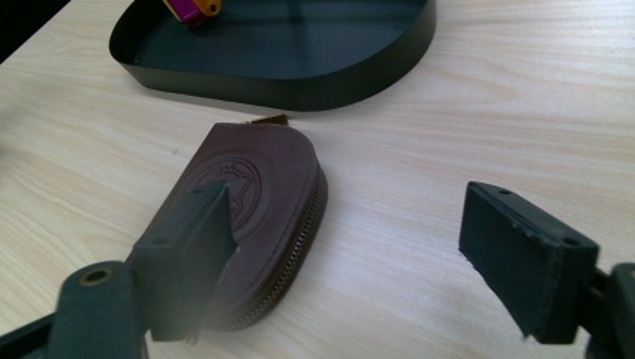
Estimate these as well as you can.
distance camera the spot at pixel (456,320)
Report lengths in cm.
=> Depth: 13.2 cm.
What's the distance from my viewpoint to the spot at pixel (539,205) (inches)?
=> About 5.7 in from the camera.
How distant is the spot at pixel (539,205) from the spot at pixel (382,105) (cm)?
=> My estimate is 10.0 cm.
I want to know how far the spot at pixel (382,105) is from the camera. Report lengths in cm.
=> That's 20.1 cm.
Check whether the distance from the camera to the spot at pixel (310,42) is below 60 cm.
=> yes
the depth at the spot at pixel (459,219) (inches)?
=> Estimated at 6.0 in.
